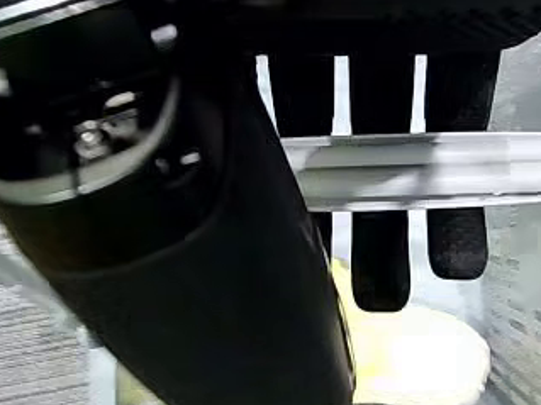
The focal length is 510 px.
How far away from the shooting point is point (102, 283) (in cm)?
6.5

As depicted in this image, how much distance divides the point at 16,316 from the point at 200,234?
2.339 ft

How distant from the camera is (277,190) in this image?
0.230ft

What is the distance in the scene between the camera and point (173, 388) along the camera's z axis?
82mm

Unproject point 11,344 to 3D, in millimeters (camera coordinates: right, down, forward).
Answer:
(-315, 177, 681)

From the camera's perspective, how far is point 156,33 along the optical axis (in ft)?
0.191

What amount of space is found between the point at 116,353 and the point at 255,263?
2.6 centimetres

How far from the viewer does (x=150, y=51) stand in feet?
0.190

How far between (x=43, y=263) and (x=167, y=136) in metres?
0.022

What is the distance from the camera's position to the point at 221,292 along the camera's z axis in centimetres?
6.9

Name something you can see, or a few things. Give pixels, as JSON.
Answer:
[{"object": "yellow vegetable", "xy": [423, 361]}]

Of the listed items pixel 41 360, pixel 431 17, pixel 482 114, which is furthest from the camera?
pixel 41 360

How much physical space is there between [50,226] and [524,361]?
14.29 inches

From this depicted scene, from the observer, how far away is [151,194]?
0.059 m

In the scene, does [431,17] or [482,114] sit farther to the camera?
[482,114]

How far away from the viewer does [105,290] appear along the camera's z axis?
66 mm

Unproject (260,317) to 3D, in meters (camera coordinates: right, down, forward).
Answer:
(-0.001, 0.017, 0.075)

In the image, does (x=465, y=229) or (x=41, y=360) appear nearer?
(x=465, y=229)
